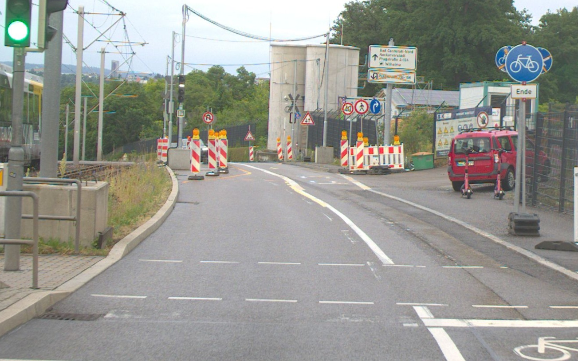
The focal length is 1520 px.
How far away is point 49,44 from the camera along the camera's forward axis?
51.8ft

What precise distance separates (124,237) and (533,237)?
6.64m

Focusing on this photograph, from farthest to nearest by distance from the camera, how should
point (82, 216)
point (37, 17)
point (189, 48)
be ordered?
point (189, 48), point (82, 216), point (37, 17)

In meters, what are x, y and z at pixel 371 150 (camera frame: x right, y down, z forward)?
(3.20, -1.14, 58.66)

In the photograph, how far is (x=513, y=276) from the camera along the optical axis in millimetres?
17153

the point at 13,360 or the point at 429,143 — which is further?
the point at 429,143

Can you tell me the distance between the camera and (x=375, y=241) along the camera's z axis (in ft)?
72.5

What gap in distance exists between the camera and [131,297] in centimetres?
1406

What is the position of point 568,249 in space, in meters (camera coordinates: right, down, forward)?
(3.72, 0.92, 20.14)

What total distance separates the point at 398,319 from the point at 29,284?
153 inches

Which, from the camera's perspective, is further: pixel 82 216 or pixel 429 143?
pixel 429 143

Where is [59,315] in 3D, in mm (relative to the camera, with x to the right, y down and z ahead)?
(-1891, 1102, 12624)

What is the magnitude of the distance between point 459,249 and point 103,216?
4998 millimetres

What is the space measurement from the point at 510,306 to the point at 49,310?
431 centimetres

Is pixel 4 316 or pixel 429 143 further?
pixel 429 143

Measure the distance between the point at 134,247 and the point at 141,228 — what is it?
3844mm

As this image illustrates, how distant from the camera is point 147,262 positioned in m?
17.7

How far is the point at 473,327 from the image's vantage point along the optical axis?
12432 mm

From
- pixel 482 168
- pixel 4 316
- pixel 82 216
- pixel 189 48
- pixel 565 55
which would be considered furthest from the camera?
pixel 189 48

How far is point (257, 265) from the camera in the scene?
17584 mm

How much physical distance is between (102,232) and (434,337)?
318 inches

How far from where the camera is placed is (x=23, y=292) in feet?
43.6

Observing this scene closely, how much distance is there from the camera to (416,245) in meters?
21.3
